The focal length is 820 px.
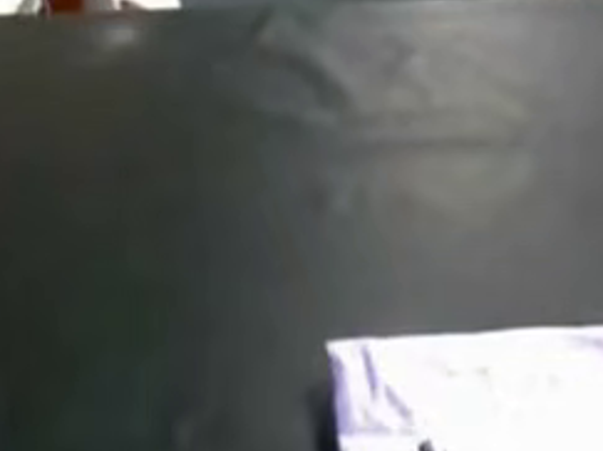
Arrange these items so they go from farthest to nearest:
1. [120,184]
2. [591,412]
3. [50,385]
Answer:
[120,184] > [50,385] > [591,412]

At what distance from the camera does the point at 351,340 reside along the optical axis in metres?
0.295

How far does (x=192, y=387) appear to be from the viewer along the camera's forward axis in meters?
0.301

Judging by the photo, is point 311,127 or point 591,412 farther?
point 311,127

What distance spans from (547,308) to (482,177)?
3.92 inches

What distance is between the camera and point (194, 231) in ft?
1.248

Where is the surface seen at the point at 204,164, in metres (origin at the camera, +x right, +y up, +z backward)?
(-0.047, 0.030, -0.426)

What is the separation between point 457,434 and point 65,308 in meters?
0.169

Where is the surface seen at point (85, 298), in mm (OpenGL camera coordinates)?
(-87, -31, -347)

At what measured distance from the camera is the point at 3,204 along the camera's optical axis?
1.338ft

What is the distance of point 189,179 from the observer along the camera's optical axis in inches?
16.37

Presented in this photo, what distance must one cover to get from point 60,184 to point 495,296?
0.725 ft

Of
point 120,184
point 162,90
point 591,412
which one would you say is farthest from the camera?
point 162,90

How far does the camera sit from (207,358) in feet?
1.029

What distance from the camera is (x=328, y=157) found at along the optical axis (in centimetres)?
42.5

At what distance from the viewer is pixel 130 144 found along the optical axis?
446 millimetres

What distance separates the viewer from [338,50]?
1.724 feet

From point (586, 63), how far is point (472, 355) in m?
0.282

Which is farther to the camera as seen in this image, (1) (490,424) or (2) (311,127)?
(2) (311,127)

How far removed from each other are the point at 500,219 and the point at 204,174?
0.487 feet

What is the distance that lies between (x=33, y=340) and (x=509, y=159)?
0.785ft

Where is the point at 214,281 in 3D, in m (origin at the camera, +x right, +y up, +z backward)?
(-0.035, -0.024, -0.351)

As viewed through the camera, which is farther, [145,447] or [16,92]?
[16,92]
